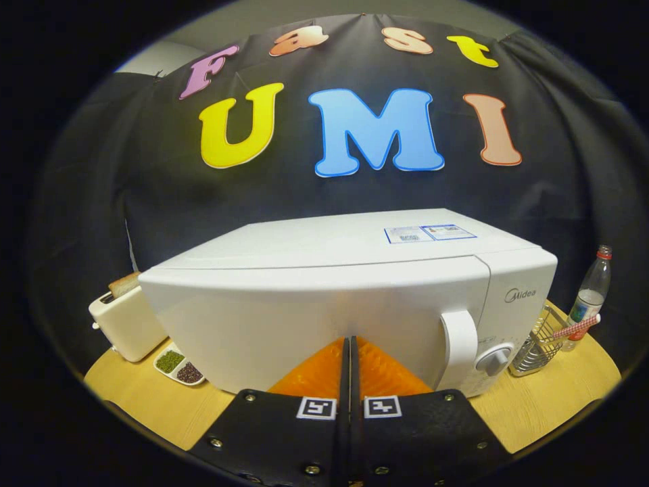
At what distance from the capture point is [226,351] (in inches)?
6.68

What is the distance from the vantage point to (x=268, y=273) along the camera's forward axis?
0.143 meters

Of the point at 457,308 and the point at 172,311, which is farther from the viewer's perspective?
the point at 172,311

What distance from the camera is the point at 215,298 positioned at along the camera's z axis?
0.142 meters

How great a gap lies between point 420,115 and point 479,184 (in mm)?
278

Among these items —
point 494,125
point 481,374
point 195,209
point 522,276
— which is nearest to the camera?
point 522,276

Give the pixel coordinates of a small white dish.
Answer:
(179, 366)

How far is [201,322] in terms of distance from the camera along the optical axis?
0.519ft

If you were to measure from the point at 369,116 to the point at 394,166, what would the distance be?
179 millimetres

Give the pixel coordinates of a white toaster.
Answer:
(124,322)

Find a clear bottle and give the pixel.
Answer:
(589, 297)

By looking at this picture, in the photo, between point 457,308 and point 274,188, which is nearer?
point 457,308

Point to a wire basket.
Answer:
(540, 345)

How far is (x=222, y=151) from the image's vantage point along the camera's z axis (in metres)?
0.588

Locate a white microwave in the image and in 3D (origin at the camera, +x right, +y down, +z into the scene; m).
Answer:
(334, 297), at (0.005, 0.036, 0.124)

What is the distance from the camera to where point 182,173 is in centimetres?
61.1

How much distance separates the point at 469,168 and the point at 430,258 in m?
0.532

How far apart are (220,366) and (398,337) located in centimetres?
19.8

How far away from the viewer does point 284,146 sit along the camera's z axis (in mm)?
561

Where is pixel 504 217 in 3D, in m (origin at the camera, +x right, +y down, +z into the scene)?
(0.494, -0.091, 0.462)

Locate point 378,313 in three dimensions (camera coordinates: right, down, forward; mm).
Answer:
(31, 48, 124)

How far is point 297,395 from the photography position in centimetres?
7.5

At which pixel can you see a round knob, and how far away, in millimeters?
(495,358), 118 millimeters
